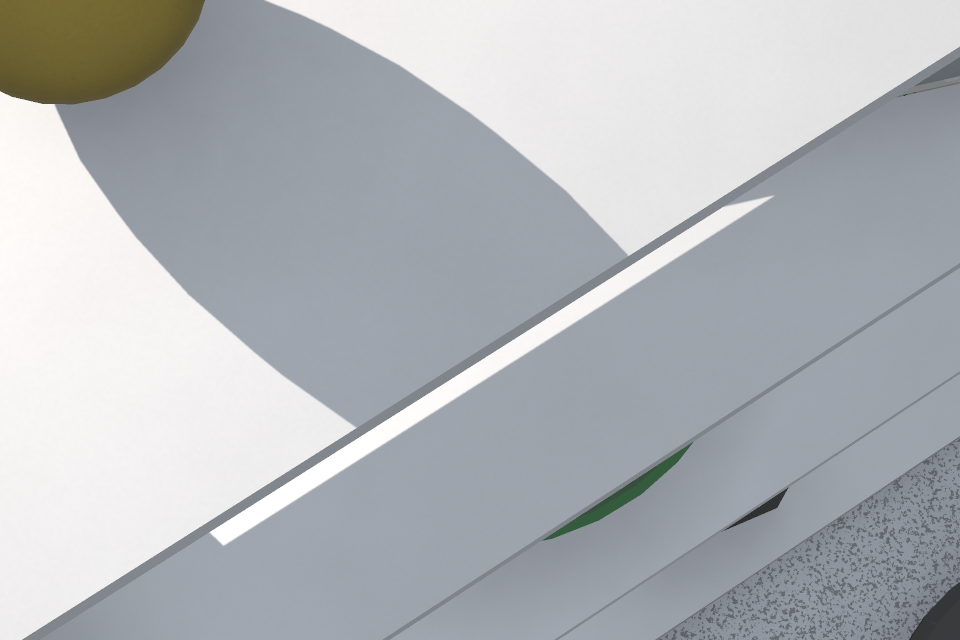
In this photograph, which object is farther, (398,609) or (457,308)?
(398,609)

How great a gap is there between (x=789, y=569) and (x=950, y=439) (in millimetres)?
84

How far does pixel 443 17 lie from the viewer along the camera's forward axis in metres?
0.357

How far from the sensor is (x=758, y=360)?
525mm

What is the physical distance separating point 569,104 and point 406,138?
0.027m

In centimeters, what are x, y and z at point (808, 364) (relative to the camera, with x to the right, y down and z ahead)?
(7.8, 1.1, 52.8)

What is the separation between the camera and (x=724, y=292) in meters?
0.530

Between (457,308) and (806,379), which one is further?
(806,379)

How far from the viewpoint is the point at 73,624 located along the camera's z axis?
1.663 ft

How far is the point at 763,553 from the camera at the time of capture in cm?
87.3

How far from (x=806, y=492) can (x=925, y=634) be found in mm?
73

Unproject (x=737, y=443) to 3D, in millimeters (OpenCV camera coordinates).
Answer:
(82, 39, 703)

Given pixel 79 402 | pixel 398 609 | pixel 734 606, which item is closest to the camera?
pixel 79 402

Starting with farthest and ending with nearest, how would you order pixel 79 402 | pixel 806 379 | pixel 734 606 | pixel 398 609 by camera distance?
pixel 734 606 > pixel 806 379 > pixel 398 609 > pixel 79 402

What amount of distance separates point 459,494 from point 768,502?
362 millimetres

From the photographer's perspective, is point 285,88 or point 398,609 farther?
point 398,609

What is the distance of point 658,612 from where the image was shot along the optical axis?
86.7 cm

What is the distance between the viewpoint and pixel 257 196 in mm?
347

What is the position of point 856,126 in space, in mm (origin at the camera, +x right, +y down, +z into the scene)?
(92, -48, 543)

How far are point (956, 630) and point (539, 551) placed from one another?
234 mm

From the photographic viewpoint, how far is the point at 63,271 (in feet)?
1.128

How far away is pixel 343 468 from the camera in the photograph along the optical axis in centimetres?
51.8

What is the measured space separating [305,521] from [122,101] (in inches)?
7.15
